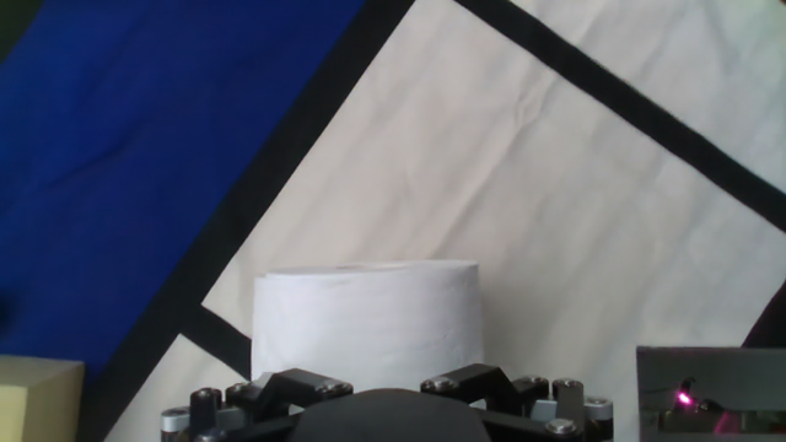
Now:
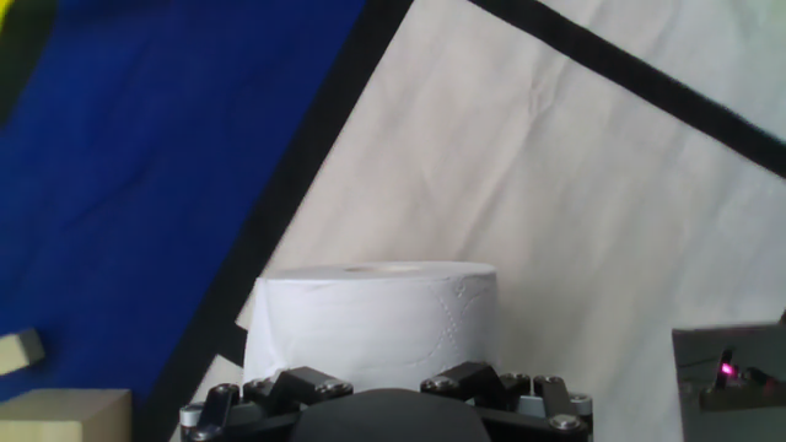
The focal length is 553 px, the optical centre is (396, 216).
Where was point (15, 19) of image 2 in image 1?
out of view
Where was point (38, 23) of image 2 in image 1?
out of view
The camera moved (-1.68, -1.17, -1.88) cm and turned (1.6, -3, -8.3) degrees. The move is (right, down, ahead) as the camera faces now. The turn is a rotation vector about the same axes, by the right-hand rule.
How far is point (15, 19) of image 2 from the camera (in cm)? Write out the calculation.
Same point in image 1: out of view, so can't triangulate
Estimated depth ≈ 36.6 cm
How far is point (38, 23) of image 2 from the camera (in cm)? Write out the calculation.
Same point in image 1: out of view, so can't triangulate
Estimated depth ≈ 36.6 cm
